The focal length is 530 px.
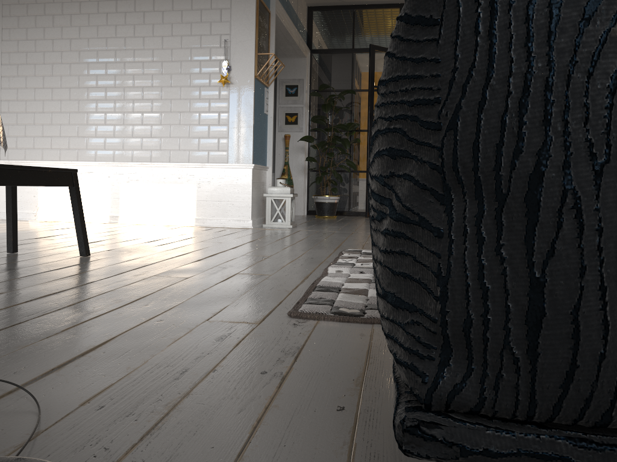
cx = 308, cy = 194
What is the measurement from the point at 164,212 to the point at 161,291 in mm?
3279

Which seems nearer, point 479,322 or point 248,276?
point 479,322

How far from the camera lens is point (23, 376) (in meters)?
1.05

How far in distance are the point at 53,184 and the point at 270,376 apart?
1.92 meters

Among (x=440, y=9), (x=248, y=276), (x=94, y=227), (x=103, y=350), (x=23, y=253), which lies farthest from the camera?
(x=94, y=227)

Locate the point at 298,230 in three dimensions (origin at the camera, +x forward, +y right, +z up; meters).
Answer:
(4.76, -0.09, -0.32)

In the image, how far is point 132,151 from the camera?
5115 millimetres

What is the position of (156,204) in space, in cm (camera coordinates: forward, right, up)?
(510, -146, -9)

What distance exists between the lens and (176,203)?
5066mm

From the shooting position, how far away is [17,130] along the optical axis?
531cm

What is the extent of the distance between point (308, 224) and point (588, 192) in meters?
5.25

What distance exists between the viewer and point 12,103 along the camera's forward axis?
17.4 ft

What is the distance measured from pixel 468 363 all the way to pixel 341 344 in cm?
95

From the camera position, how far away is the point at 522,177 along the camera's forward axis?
1.24 feet

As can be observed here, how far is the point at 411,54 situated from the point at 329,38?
294 inches

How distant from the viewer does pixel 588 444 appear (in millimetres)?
375

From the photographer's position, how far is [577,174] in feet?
1.20

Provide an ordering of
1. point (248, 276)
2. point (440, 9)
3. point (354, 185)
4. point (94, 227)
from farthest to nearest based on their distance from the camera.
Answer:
1. point (354, 185)
2. point (94, 227)
3. point (248, 276)
4. point (440, 9)

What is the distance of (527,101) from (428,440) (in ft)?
0.84

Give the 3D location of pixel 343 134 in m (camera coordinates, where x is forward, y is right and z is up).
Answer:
(7.60, 0.50, 0.86)

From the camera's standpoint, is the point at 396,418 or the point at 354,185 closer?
the point at 396,418

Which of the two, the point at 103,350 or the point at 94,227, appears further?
the point at 94,227

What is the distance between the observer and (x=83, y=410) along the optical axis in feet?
2.96
